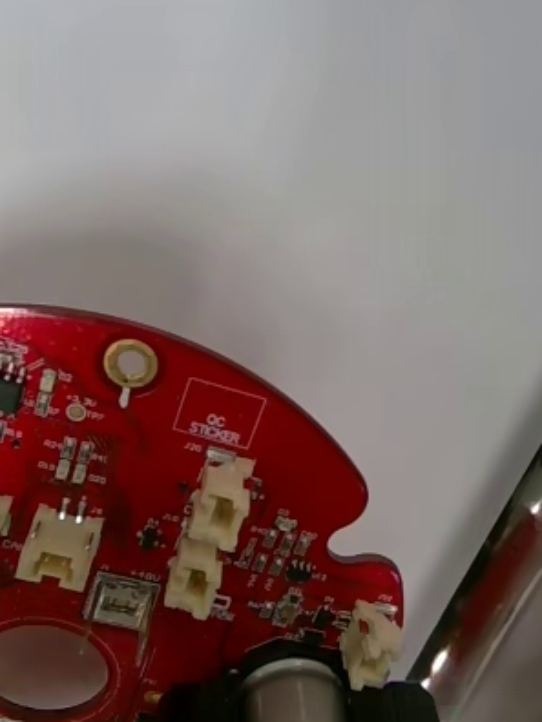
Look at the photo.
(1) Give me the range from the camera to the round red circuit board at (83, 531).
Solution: 3.6 in
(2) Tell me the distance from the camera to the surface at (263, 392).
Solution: 3.4 in
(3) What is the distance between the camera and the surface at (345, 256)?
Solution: 4.6 in
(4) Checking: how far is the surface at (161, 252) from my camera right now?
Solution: 4.4 in
